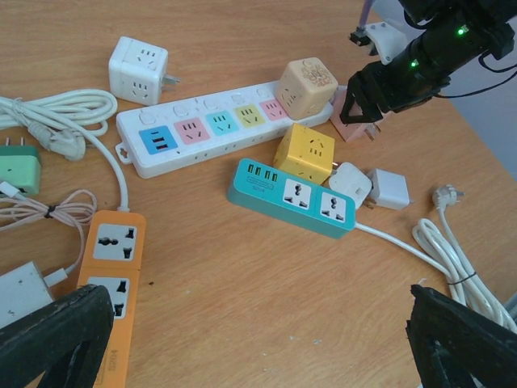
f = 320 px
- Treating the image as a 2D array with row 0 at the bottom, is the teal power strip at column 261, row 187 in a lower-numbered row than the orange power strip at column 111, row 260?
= no
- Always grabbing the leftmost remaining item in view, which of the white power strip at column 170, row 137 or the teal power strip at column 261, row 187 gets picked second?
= the teal power strip
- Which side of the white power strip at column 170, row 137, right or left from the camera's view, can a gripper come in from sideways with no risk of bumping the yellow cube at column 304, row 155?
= left
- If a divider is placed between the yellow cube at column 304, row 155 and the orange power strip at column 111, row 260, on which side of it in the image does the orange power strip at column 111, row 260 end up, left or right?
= left
